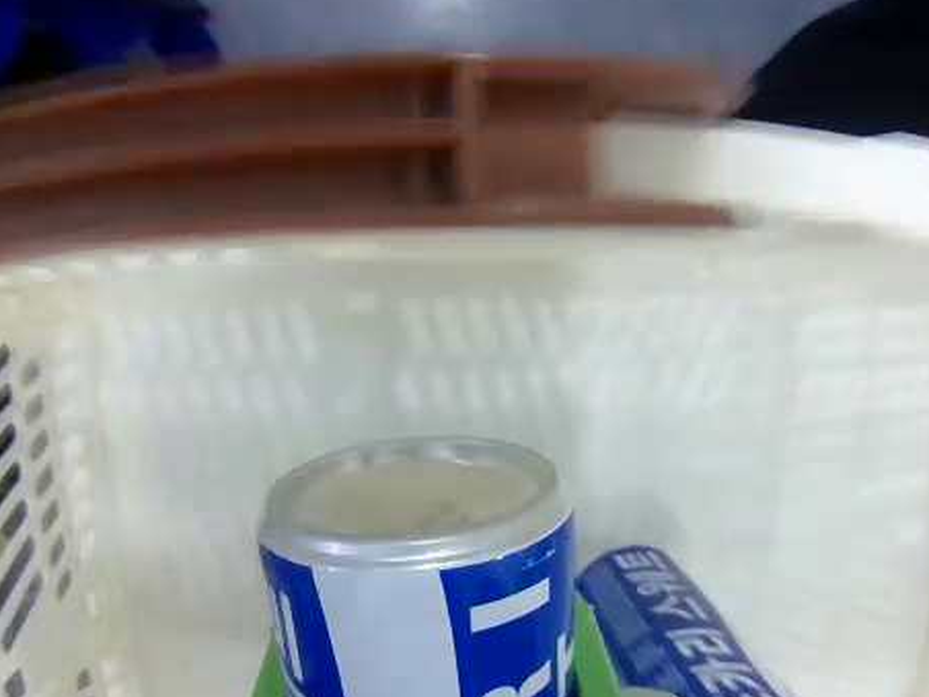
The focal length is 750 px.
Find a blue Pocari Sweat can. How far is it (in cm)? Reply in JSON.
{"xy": [416, 554], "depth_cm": 9.9}
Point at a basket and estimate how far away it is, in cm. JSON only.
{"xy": [31, 385], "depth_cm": 21.8}
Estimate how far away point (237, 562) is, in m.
0.271
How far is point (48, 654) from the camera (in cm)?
21.9
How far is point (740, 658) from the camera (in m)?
0.186
